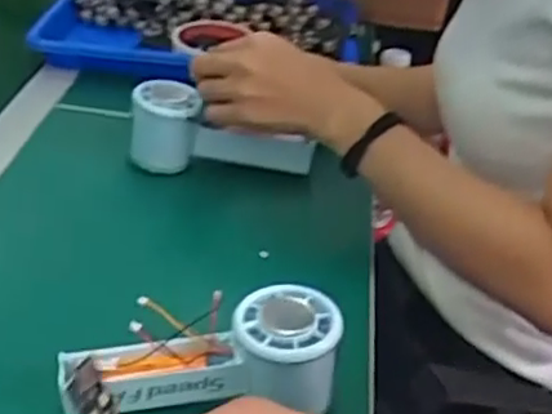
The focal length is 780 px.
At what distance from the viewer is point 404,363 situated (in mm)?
661

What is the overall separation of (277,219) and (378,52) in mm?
405

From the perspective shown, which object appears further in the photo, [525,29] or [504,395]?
[504,395]

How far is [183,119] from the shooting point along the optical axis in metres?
0.617

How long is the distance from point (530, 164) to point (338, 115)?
5.66 inches

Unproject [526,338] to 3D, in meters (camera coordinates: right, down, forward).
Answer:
(0.197, 0.105, 0.633)

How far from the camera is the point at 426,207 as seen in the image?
0.534 metres

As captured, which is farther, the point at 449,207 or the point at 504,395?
the point at 504,395

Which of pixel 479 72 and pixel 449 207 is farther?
pixel 479 72

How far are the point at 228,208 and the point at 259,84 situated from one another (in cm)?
11.4

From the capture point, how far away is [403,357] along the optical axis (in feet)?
2.175

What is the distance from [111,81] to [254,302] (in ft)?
1.352

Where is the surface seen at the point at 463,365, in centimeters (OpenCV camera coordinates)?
(15.3, 13.1, 65.3)

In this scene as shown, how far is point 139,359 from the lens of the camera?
41.6 cm

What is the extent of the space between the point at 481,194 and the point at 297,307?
0.547 feet

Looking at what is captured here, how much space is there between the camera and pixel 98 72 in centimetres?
77.0

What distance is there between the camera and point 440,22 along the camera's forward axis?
996 mm

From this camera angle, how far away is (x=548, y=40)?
53.1cm

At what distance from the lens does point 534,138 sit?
57.4 centimetres

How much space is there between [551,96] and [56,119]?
15.95 inches

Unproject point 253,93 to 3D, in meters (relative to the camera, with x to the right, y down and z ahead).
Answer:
(-0.017, -0.083, 0.575)
